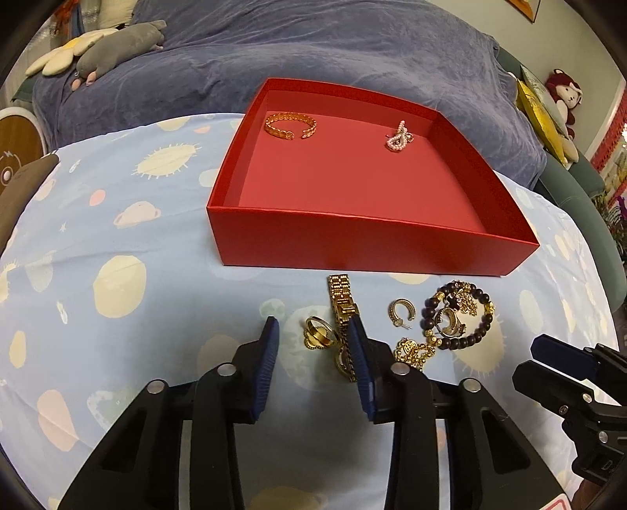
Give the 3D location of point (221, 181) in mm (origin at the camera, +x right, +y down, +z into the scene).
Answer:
(-50, -44, 118)

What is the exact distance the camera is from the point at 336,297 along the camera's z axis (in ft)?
0.460

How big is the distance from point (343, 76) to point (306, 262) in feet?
2.136

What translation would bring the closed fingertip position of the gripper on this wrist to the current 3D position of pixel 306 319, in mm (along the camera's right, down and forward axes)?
(-5, -4, 2)

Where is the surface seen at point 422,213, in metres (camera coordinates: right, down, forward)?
(0.096, -0.045, 0.200)

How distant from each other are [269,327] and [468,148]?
0.279 meters

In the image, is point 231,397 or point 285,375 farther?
point 285,375

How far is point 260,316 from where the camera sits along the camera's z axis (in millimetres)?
129

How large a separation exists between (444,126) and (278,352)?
0.330 metres

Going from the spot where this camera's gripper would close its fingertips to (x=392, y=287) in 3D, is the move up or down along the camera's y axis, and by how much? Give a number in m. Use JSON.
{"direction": "up", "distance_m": 0.019}

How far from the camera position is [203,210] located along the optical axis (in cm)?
16.2

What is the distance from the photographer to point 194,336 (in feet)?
0.379

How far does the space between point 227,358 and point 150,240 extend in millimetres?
99

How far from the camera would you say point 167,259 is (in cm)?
13.6

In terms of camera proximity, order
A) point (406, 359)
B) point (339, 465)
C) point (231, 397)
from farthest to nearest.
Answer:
point (406, 359), point (339, 465), point (231, 397)

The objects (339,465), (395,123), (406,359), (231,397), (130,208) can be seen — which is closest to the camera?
(231,397)

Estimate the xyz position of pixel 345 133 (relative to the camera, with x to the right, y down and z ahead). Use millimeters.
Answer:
(36, -152, 256)

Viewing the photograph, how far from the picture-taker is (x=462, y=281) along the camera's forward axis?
162 mm

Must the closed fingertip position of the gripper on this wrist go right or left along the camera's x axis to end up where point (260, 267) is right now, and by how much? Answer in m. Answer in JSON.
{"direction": "left", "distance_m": 0.033}

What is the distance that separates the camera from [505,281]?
0.179 metres

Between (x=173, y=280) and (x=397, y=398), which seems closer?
(x=397, y=398)

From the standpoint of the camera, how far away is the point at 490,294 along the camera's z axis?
167 millimetres

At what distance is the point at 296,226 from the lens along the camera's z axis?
11.7 centimetres

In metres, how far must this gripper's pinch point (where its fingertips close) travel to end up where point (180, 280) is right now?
0.085

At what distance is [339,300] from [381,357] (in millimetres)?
58

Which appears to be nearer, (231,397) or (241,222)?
(231,397)

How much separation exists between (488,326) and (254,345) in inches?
6.50
